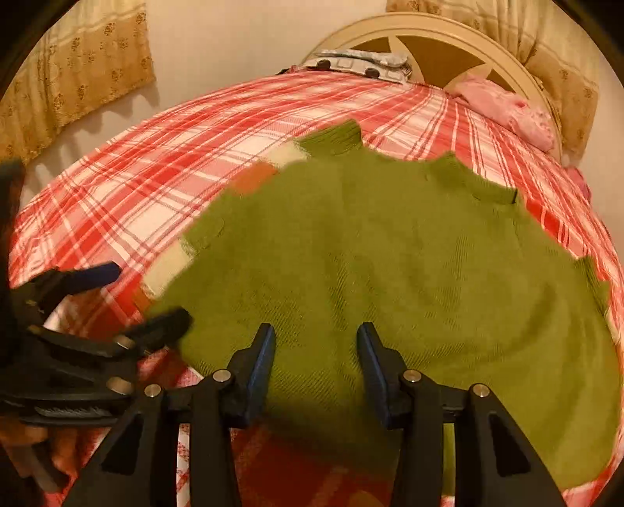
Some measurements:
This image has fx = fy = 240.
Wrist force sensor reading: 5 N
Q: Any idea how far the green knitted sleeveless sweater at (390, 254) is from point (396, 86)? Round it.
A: About 1.06m.
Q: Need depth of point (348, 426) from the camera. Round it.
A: About 0.09m.
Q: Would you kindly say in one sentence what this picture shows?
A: A green knitted garment lies spread out on a bed with a red and white plaid cover, with black gripper jaws in the foreground.
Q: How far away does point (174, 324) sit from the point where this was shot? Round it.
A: About 0.11m.
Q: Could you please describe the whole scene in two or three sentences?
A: A bed with a red and white plaid cover fills most of the view, and a green knitted garment is laid out on it. Behind it are a rounded headboard, pillows and beige patterned curtains against a pale wall. Black gripper parts reach in from the bottom and left of the picture.
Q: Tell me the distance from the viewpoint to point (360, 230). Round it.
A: About 0.15m.
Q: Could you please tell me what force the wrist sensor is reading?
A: The wrist force sensor is reading 5 N.
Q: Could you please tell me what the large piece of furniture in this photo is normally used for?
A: Sleeping and resting
